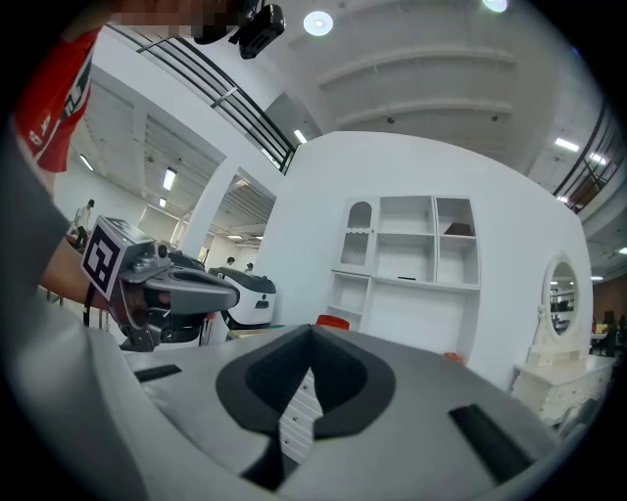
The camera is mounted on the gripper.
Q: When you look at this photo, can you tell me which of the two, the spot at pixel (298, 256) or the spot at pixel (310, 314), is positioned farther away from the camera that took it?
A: The spot at pixel (298, 256).
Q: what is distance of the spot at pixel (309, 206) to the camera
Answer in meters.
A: 1.74 metres.
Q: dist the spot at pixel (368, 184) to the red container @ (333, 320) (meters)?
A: 1.30 metres.
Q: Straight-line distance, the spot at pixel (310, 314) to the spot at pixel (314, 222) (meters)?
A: 0.94 metres.
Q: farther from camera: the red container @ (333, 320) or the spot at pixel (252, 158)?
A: The spot at pixel (252, 158).
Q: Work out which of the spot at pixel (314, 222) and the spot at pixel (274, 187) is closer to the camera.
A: The spot at pixel (314, 222).
